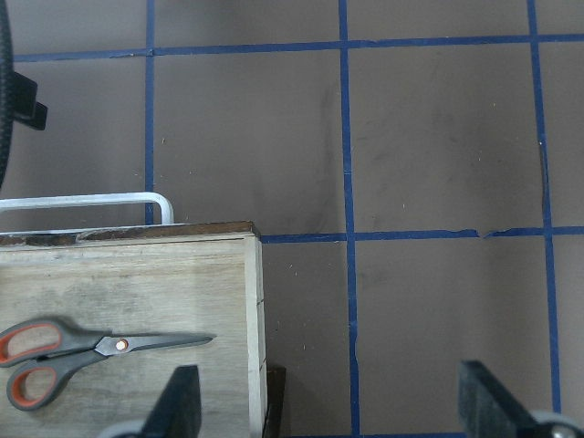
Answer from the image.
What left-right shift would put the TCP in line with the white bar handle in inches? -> left: 5.8
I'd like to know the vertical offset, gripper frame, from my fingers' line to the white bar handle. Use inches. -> up: 2.2
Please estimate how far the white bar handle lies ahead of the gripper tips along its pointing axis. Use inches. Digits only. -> 8.5
